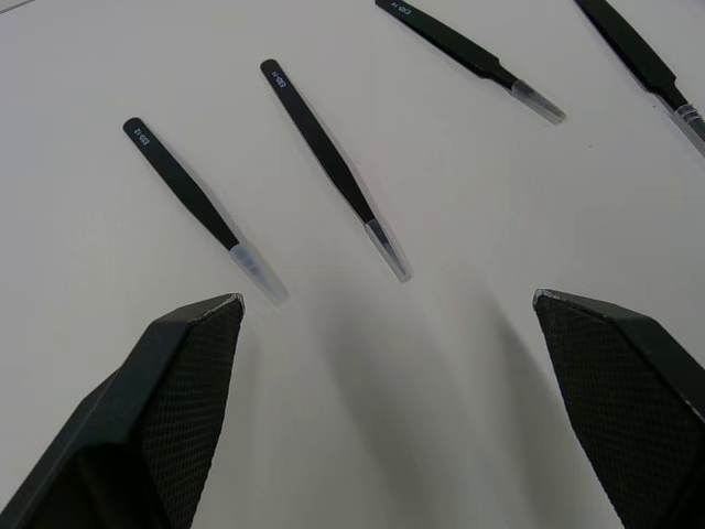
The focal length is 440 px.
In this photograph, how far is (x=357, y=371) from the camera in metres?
0.120

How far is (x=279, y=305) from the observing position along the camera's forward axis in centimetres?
13.3

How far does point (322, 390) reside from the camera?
0.119 m

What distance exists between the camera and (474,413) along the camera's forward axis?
0.111 meters

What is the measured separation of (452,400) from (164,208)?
11.8 cm

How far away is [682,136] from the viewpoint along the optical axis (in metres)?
0.139

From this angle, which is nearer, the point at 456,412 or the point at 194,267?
the point at 456,412

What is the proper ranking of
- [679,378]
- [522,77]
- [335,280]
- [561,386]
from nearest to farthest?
[679,378] < [561,386] < [335,280] < [522,77]

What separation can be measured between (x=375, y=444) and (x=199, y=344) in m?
0.059

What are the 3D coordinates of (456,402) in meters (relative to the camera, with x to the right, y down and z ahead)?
(0.027, 0.036, 0.113)

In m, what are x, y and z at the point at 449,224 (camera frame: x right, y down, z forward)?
(0.031, -0.012, 0.137)

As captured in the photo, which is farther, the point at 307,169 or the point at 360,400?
the point at 307,169

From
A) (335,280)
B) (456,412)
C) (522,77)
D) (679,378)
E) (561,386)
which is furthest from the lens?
(522,77)

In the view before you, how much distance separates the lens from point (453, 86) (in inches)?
6.46

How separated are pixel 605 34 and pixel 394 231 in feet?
0.380

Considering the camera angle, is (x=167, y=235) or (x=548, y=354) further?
(x=167, y=235)

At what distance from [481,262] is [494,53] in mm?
93

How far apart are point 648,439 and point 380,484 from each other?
6.3cm

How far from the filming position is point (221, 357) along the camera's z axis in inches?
3.43

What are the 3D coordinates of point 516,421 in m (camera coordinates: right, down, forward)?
(0.041, 0.040, 0.108)

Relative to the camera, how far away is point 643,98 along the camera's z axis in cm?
14.8

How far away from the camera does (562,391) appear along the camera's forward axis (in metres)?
0.091
